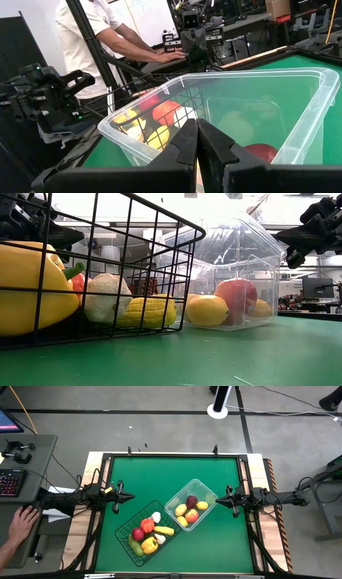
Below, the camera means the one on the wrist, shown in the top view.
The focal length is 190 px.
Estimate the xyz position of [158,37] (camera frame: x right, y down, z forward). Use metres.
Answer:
(-0.218, -1.073, 3.443)

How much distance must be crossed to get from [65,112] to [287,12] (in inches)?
96.22

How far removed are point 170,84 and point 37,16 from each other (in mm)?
3126

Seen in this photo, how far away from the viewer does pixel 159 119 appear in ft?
1.127

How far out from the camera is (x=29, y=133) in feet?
7.599

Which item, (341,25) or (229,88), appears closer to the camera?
(229,88)

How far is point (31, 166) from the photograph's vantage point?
7.452 feet

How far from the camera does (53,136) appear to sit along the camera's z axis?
2.216m

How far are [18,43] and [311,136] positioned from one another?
118.93 inches

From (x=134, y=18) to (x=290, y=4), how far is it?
245.3 cm

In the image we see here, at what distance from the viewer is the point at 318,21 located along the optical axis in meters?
3.062

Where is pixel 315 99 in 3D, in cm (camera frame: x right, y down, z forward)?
(11.7, 0.3, 14.7)

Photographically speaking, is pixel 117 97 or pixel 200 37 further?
pixel 117 97

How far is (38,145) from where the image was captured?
2.384 m

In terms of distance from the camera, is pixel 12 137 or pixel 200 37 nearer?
pixel 200 37

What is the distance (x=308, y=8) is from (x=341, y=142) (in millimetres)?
2445

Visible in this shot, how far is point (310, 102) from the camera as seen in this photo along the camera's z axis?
0.147 metres

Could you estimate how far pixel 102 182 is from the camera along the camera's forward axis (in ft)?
0.120

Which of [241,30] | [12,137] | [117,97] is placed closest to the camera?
[117,97]

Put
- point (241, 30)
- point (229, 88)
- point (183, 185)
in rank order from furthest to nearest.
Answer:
point (241, 30)
point (229, 88)
point (183, 185)

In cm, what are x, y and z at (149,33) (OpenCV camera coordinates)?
(-39.0, -114.4, 347.0)

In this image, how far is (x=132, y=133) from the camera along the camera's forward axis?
308 millimetres

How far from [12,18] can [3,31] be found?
9.64 inches
